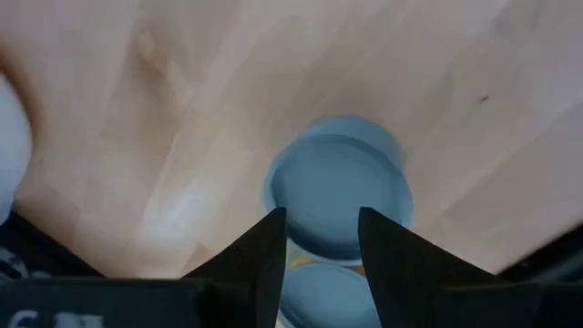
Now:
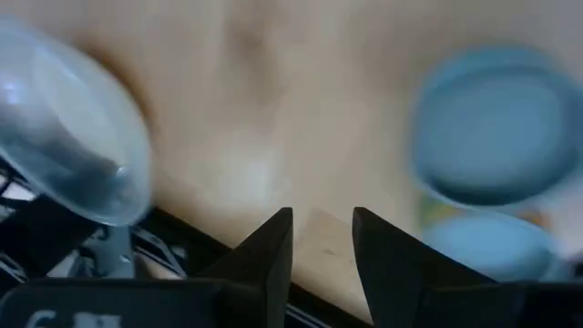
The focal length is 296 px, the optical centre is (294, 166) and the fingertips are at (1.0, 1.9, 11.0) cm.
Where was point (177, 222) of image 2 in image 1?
[47, 240]
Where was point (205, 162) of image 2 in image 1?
[92, 180]
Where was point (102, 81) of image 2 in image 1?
out of view
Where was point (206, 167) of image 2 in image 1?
[92, 184]
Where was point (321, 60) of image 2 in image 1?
[214, 101]
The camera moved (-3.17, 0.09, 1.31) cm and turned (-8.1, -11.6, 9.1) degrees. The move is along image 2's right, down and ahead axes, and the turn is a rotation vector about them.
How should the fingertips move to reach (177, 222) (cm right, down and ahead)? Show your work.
In image 1: (47, 240)
Lens distortion: small
Corrected for the turn = (47, 240) rotated by (8.1, 11.6, -9.1) degrees = (149, 218)
Parallax in x = 149 - 177 = -28 px
Pixels from centre = 149 - 294 = -145 px
Depth = (focal length · move right - pixels from centre · move ahead) / parallax = (296 · (-3.17) - (-145) · 1.31) / (-28) = (-938.32 - (-189.95)) / (-28) = -748.37 / (-28) = 26.7 cm
Right of the camera = (x - centre x) · depth / focal length = (177 - 294) · 26.7 / 296 = -10.6 cm
Down from the camera = (y - centre y) · depth / focal length = (222 - 166) · 26.7 / 296 = 5.1 cm
Offset = (right, down, depth) - fingertips = (-10.6, 5.1, 26.7) - (1.0, 1.9, 11.0) = (-11.6, 3.2, 15.7) cm
Between the fingers? no
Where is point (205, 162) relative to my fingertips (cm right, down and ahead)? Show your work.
In image 1: (92, 180)
Lens distortion: small
Corrected for the turn = (92, 180) rotated by (8.1, 11.6, -9.1) degrees = (171, 163)
Parallax in x = 171 - 205 = -34 px
Pixels from centre = 171 - 294 = -123 px
Depth = (focal length · move right - pixels from centre · move ahead) / parallax = (296 · (-3.17) - (-123) · 1.31) / (-34) = (-938.32 - (-161.13)) / (-34) = -777.19 / (-34) = 22.9 cm
Right of the camera = (x - centre x) · depth / focal length = (205 - 294) · 22.9 / 296 = -6.9 cm
Down from the camera = (y - centre y) · depth / focal length = (162 - 166) · 22.9 / 296 = -0.3 cm
Offset = (right, down, depth) - fingertips = (-6.9, -0.3, 22.9) - (1.0, 1.9, 11.0) = (-7.9, -2.2, 11.9) cm
Between the fingers? no
